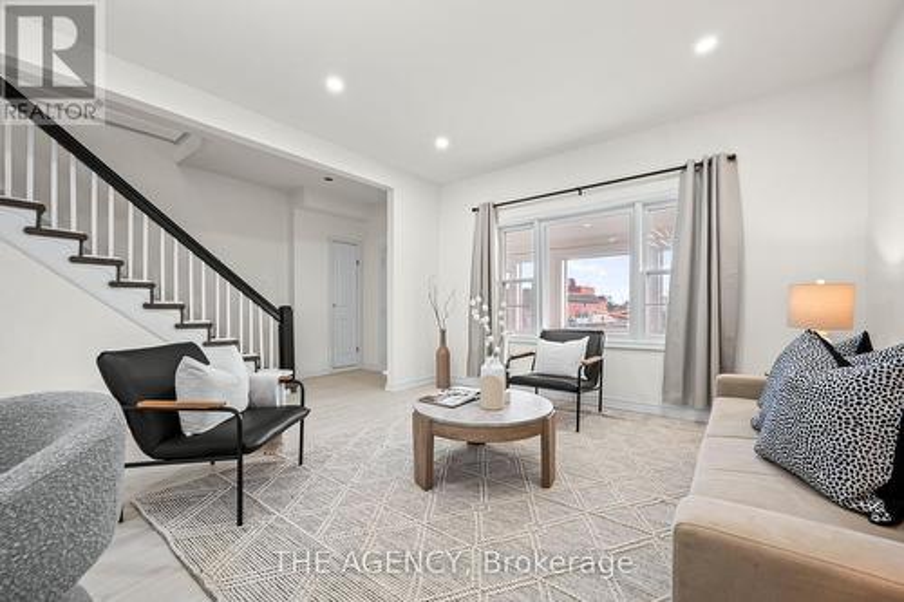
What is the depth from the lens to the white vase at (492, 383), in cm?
232.4
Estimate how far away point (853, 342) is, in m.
1.664
